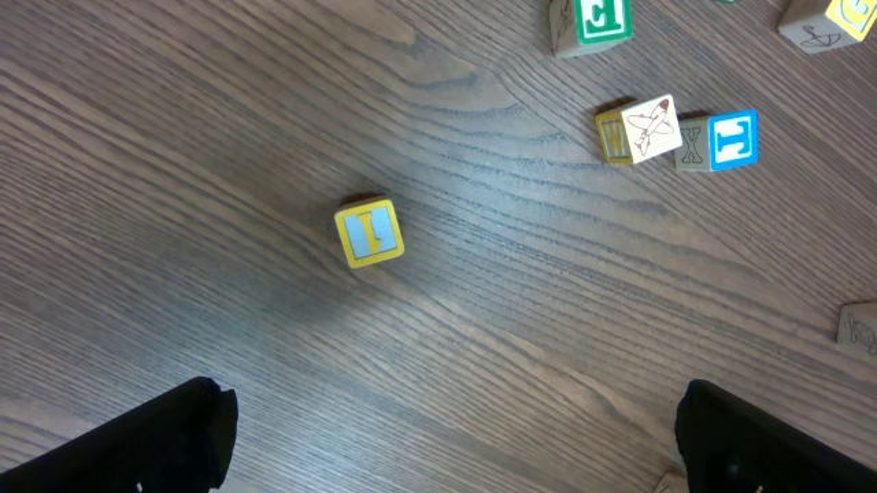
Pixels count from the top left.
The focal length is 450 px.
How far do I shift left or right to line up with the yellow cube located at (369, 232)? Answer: left by 3.6 cm
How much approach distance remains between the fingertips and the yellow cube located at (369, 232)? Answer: 13.5 cm
